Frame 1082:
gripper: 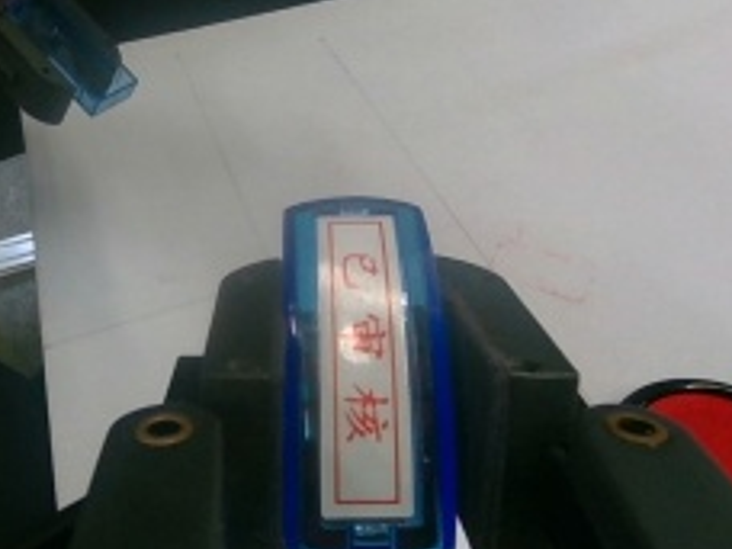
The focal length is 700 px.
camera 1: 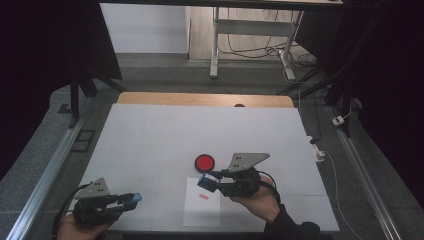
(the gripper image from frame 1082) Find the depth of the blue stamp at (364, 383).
Around 8.6 centimetres.
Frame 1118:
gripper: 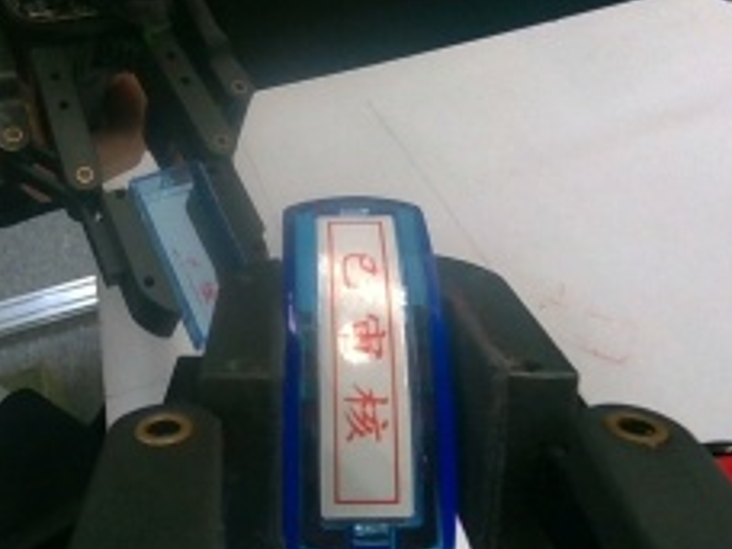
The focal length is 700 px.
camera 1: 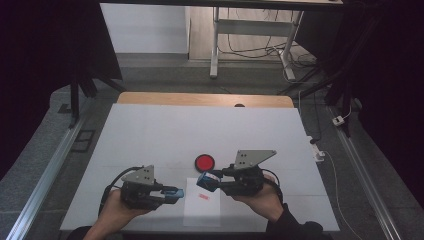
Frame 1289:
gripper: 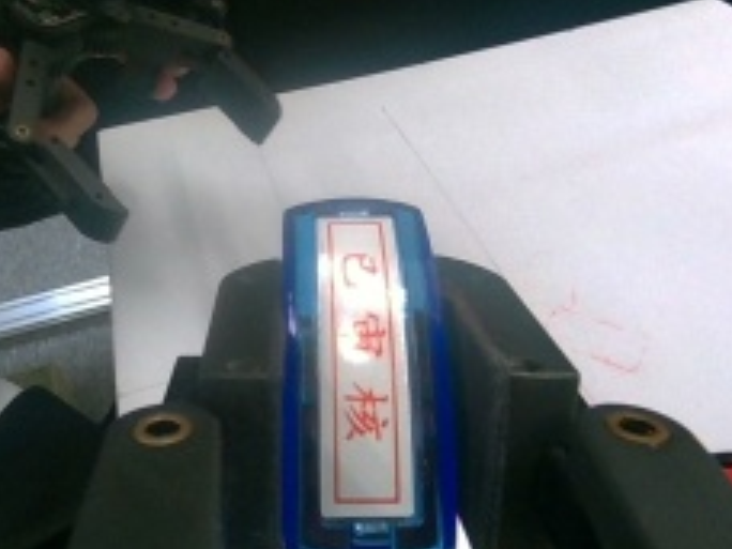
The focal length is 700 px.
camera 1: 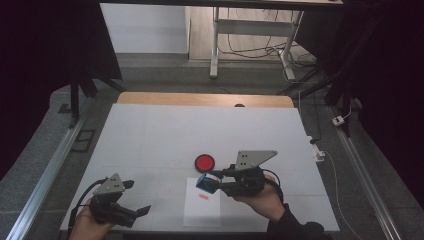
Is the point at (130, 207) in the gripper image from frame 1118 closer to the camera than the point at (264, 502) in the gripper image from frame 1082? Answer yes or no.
No.
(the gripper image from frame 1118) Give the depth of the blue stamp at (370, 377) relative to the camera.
Around 8.7 centimetres.
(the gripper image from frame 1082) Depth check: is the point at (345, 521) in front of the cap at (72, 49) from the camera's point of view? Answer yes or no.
Yes.
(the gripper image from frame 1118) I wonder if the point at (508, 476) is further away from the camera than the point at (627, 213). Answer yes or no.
No.
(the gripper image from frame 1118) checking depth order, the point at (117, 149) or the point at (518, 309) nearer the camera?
The point at (518, 309).
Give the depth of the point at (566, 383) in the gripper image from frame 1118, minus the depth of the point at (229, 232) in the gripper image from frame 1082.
-26.1 centimetres.
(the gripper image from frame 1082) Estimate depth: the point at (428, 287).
Around 9.3 centimetres.
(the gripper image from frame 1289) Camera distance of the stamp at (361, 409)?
Around 8.6 centimetres.
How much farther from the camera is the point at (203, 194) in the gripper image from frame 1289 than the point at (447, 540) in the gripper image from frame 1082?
34.7 centimetres.
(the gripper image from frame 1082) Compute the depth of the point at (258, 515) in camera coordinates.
Around 7.9 centimetres.
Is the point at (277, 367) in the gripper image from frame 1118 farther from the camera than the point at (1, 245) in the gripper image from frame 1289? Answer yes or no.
No.
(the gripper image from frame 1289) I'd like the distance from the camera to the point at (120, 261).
Around 38.8 centimetres.
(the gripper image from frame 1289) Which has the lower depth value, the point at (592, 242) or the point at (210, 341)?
The point at (210, 341).
